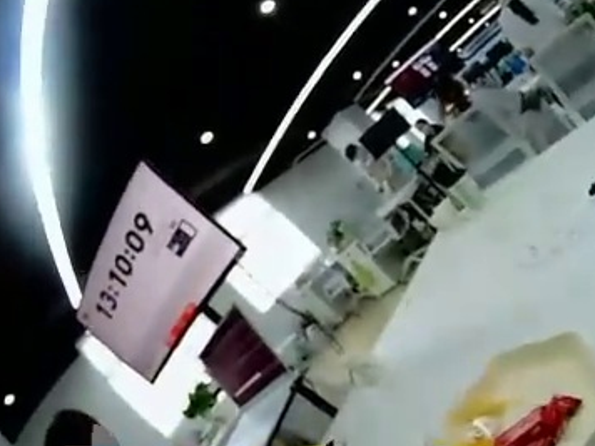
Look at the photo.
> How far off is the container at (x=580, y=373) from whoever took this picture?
~0.8 feet
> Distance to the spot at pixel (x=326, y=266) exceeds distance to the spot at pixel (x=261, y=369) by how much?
~12.7 feet
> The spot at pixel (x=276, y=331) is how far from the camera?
~16.1 feet
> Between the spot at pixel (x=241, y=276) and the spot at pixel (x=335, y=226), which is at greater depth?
the spot at pixel (x=241, y=276)
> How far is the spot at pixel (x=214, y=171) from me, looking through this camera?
~15.3 feet
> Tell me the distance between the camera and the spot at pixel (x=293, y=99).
~14.5 feet
